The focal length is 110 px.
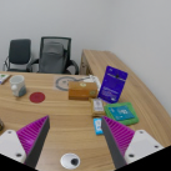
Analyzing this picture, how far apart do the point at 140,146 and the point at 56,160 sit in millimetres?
347

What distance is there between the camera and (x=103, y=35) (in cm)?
174.8

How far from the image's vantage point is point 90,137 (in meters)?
0.413

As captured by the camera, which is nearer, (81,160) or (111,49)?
(81,160)

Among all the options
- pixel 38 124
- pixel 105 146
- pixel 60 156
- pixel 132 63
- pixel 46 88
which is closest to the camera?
pixel 38 124

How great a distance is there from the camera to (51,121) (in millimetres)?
449

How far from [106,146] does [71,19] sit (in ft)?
5.721

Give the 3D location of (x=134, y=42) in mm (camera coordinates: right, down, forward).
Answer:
(541, -448, 1041)

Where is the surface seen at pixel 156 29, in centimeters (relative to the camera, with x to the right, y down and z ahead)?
(61.9, -45.2, 67.6)

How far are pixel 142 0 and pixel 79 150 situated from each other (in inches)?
51.23

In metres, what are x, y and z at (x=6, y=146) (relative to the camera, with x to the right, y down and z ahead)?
(-0.064, 0.054, 0.061)

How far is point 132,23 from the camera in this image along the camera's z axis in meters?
0.997

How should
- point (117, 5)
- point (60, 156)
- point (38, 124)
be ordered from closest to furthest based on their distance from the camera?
point (38, 124) < point (60, 156) < point (117, 5)

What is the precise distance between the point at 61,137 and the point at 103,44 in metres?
1.776

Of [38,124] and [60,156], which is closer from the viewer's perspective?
[38,124]

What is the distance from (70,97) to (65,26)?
56.17 inches

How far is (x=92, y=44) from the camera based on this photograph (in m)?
1.813

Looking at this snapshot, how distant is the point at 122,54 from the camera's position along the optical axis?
51.11 inches

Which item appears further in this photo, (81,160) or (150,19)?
(150,19)

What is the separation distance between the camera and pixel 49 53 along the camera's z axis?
1252 mm

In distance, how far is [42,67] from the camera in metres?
1.281

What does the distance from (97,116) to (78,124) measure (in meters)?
0.108

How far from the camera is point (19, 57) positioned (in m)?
1.408
